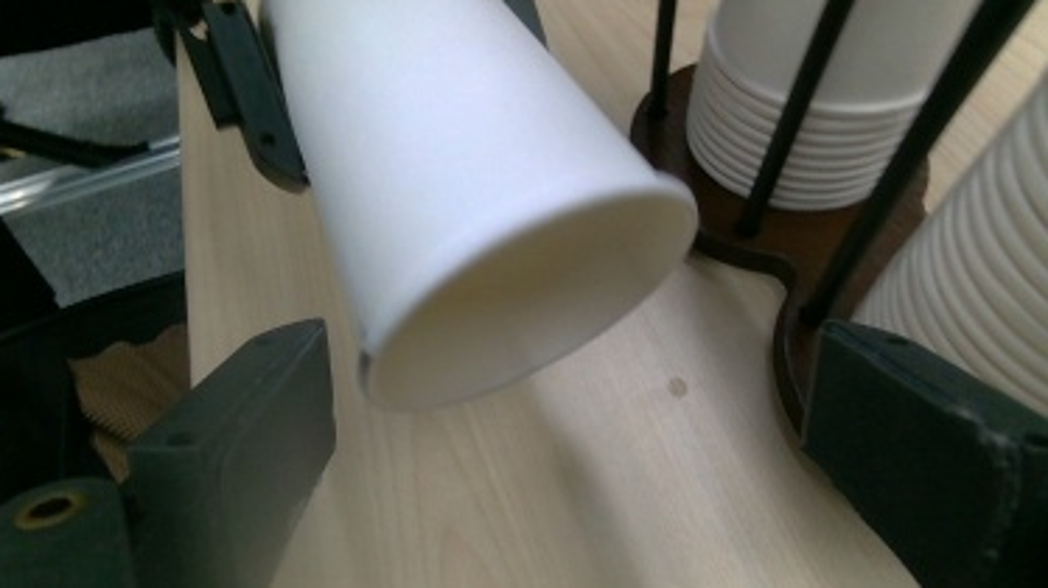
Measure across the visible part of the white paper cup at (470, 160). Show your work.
Actual span ≈ 5.4 cm
Edges: (317, 202), (609, 123)
Span in the image = sqrt((609 - 317)^2 + (202 - 123)^2) = 302 px
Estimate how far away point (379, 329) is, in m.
0.091
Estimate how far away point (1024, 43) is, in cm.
25.9
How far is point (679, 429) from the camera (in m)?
0.182
